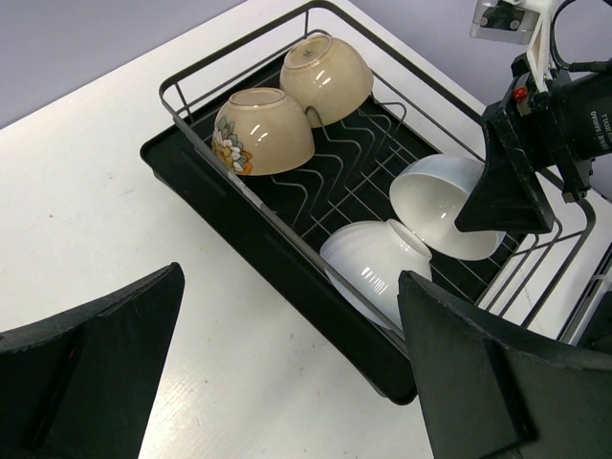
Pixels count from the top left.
How far is the white bowl at pixel (430, 193) from the end effector fingertips?
1: 101.4 cm
2: 25.2 cm
3: 50.5 cm
Answer: 2
